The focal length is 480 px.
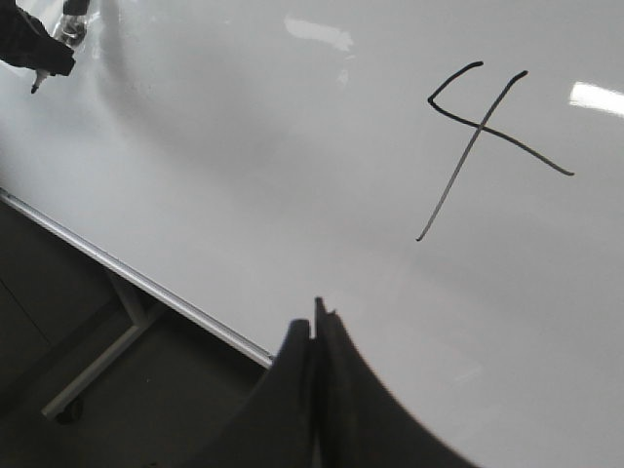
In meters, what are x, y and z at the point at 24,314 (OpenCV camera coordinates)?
(-0.677, 0.218, 1.155)

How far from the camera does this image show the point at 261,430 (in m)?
0.070

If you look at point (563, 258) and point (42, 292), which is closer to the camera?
point (563, 258)

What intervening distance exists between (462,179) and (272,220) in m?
0.192

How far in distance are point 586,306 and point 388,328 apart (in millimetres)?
159

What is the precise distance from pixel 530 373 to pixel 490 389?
3.6 centimetres

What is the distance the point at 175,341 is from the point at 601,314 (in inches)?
45.84

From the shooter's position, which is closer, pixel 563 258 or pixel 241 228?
pixel 563 258

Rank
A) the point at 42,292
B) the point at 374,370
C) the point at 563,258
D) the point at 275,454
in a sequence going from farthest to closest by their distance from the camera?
the point at 42,292
the point at 374,370
the point at 563,258
the point at 275,454

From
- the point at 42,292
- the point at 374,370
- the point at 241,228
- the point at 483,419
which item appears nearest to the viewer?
the point at 483,419

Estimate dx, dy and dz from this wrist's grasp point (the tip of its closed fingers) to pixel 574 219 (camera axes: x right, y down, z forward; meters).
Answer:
(0.186, -0.034, 0.229)

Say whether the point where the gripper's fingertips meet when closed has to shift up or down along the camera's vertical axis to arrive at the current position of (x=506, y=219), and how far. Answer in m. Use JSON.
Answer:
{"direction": "up", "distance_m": 0.034}

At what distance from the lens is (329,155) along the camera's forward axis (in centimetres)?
44.0

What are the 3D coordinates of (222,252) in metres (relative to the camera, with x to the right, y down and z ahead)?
(-0.094, 0.032, 0.526)

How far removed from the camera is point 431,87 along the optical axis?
0.384 m

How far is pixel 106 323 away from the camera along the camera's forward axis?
1.352m

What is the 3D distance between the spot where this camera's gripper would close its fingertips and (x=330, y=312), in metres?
0.346

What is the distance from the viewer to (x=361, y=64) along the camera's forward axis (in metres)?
0.412

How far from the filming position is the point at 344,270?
451mm

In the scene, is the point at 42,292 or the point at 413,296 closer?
the point at 413,296

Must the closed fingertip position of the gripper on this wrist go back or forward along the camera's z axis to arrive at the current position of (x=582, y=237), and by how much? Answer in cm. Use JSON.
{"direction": "forward", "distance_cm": 22.8}

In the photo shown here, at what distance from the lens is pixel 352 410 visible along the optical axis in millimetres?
75

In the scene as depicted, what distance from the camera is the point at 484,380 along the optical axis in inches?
15.64

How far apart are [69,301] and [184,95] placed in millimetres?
939

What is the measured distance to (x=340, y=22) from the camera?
0.415 meters

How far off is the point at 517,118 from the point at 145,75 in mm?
394

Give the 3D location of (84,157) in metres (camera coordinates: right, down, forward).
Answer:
(-0.288, -0.084, 0.622)
